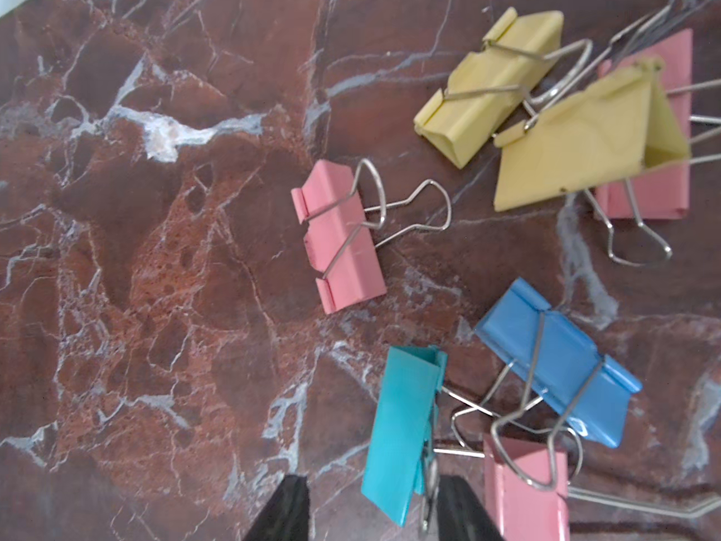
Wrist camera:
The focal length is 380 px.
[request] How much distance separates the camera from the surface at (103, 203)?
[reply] About 19.3 cm from the camera.
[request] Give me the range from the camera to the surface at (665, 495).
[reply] Roughly 12.4 cm from the viewpoint.
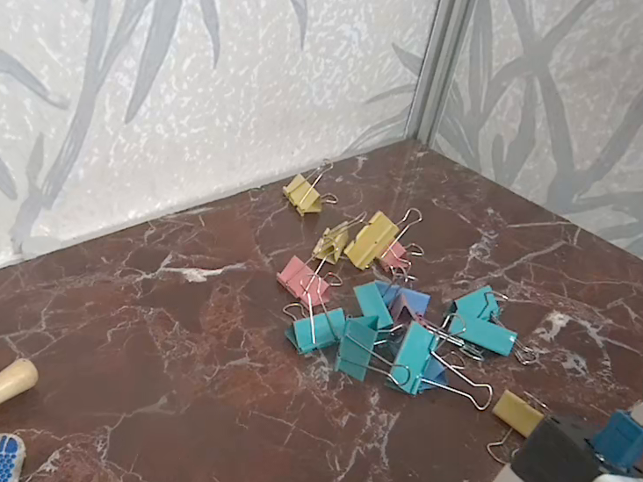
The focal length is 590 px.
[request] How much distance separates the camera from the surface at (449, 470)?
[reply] About 43.3 cm from the camera.
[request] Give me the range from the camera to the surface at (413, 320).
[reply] Roughly 52.0 cm from the viewpoint.
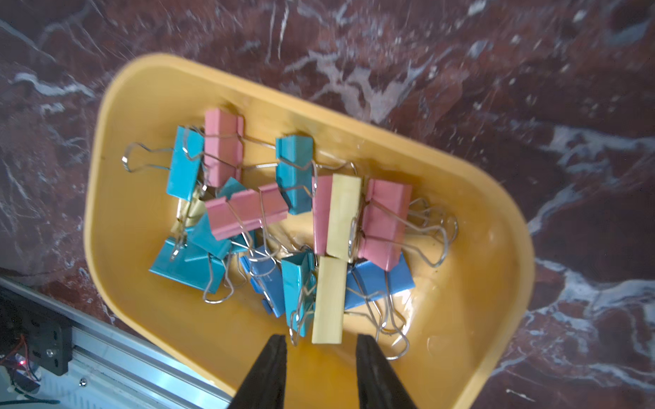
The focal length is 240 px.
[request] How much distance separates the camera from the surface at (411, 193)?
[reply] About 16.3 cm from the camera.
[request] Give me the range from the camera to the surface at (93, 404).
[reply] Roughly 27.6 cm from the viewpoint.
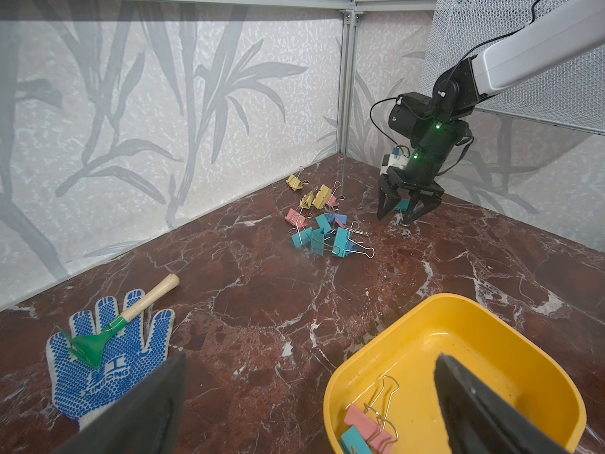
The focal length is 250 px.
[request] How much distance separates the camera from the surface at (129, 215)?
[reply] About 52.9 cm from the camera.
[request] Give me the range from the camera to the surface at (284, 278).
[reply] Roughly 45.3 cm from the viewpoint.
